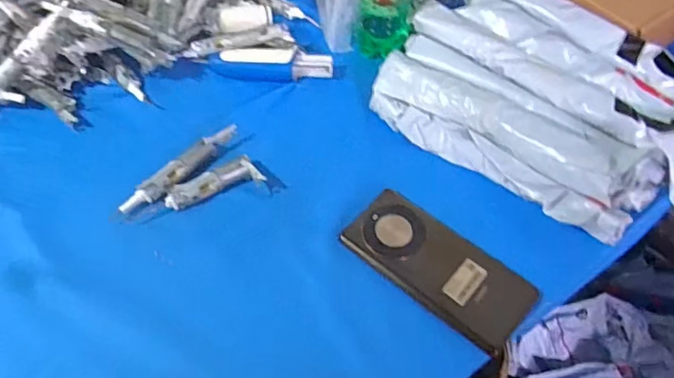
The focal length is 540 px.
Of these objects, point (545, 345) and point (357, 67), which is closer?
point (357, 67)

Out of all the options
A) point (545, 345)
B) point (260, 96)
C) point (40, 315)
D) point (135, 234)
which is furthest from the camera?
point (545, 345)

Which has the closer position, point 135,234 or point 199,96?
point 135,234

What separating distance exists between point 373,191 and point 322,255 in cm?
8.1

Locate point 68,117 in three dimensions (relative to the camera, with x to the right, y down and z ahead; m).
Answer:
(-0.271, -0.072, 0.543)

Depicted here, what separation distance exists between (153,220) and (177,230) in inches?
0.97

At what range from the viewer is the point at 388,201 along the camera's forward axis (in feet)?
1.643

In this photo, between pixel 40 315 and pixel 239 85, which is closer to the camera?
pixel 40 315

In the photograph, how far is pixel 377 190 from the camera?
510 millimetres

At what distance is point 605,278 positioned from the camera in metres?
0.962

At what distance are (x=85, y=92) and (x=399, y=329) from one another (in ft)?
1.339

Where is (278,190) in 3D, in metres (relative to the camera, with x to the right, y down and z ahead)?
(-0.056, 0.002, 0.512)

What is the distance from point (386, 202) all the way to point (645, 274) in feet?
2.194

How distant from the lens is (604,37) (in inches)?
21.24

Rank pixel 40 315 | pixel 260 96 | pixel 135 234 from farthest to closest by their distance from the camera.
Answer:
1. pixel 260 96
2. pixel 135 234
3. pixel 40 315

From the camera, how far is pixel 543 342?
36.35 inches

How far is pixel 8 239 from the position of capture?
1.568 feet

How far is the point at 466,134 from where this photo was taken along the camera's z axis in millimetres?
522

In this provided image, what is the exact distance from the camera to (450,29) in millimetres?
561

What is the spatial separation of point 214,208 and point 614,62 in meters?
0.410

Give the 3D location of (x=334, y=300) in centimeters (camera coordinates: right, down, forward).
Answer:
(-0.2, 9.6, 45.9)

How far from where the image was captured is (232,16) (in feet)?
1.936

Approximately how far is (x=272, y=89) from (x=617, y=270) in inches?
28.63
